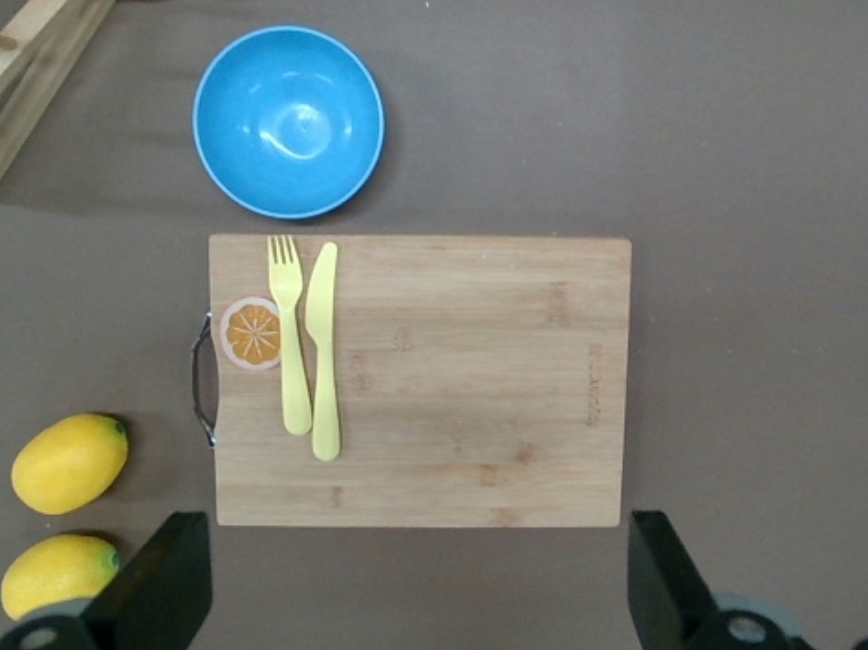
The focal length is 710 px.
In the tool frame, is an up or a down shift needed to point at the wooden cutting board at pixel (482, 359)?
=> down
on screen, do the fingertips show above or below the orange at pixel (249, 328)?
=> below
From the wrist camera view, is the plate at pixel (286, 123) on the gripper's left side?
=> yep
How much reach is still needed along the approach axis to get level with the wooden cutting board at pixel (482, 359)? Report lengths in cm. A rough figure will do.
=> 40cm
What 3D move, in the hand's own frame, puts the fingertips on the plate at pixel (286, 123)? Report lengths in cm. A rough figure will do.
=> left: 13cm; up: 13cm; forward: 39cm
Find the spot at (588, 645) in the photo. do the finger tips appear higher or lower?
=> higher
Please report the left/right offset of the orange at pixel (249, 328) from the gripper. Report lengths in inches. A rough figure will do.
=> left: 6in
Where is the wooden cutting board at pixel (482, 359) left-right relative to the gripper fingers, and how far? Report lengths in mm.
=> right: 23mm
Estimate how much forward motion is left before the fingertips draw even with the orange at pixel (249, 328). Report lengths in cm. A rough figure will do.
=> 39cm
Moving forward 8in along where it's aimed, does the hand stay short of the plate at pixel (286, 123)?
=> yep
